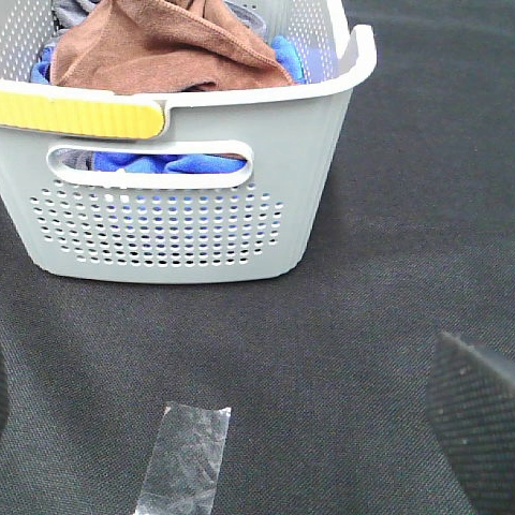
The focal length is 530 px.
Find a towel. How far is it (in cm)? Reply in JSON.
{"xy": [166, 48], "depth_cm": 46.5}
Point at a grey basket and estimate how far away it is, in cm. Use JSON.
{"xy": [197, 231], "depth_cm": 36.6}
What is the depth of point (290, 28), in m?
0.572
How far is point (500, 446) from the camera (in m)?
0.096
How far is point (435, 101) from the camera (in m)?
0.591
